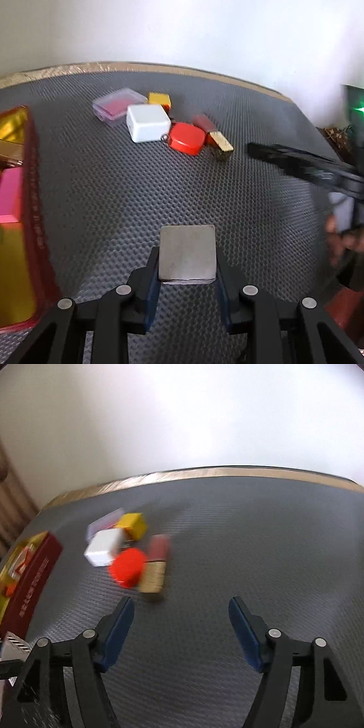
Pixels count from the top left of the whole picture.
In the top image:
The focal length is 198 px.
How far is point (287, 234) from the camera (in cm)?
22.9
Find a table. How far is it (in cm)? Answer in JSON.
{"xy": [112, 202], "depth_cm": 18.6}
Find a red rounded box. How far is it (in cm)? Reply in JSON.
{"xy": [186, 138], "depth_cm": 24.6}
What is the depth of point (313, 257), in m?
0.222
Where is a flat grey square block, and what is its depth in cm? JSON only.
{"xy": [187, 255], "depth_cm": 10.5}
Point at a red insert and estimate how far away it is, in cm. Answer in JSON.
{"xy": [118, 109], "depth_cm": 23.6}
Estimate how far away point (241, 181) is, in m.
0.254
